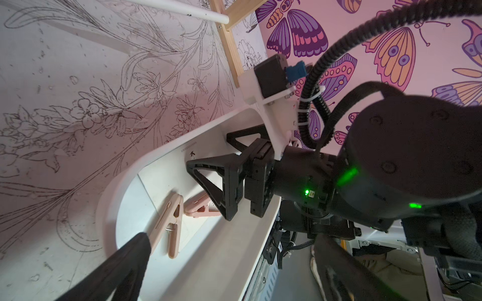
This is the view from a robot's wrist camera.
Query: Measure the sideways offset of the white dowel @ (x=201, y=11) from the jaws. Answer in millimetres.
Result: Left: 47 millimetres
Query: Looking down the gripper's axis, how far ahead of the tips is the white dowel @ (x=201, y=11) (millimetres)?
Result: 249 millimetres
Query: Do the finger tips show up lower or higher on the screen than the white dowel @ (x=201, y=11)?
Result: Lower
